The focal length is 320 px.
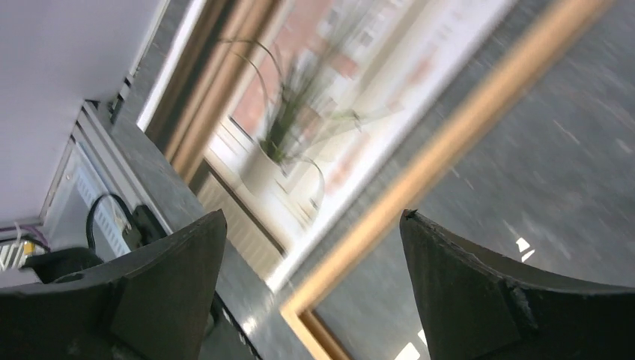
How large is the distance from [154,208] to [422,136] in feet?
1.20

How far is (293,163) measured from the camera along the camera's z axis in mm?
328

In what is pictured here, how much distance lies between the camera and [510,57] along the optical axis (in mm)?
231

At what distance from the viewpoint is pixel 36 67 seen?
449 millimetres

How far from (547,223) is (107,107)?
1.893ft

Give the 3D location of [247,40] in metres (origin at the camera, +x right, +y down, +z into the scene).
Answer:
(-0.074, -0.152, 0.347)

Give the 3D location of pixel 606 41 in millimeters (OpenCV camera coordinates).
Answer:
(185, -89, 205)

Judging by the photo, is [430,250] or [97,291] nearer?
[97,291]

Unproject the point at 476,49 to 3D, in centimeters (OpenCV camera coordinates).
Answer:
(12.1, -9.9, 24.1)

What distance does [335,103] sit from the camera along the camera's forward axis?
0.30 meters

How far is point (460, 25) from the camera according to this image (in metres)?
0.25

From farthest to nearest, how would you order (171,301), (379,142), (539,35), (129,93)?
(129,93)
(379,142)
(539,35)
(171,301)

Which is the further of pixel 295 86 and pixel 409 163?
pixel 295 86

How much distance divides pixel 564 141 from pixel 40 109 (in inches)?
25.81

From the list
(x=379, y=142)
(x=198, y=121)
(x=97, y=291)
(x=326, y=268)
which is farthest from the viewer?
(x=198, y=121)

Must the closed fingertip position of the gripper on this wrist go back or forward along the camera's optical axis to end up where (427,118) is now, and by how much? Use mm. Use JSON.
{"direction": "forward", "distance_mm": 112}

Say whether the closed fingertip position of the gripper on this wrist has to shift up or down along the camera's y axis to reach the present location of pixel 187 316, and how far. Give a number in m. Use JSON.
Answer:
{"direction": "down", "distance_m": 0.027}

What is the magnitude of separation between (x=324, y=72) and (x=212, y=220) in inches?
8.58

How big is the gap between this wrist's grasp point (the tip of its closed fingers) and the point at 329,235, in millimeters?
167

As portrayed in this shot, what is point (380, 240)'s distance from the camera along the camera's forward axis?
28.8cm

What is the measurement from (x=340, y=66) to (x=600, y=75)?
0.616 ft

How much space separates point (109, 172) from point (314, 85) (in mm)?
376

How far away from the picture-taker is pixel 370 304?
296 millimetres

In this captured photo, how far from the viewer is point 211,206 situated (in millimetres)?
391

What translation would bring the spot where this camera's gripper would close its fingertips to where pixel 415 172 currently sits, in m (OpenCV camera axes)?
(0.082, -0.024, 0.113)

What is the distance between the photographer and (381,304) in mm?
291

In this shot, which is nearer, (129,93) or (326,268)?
(326,268)
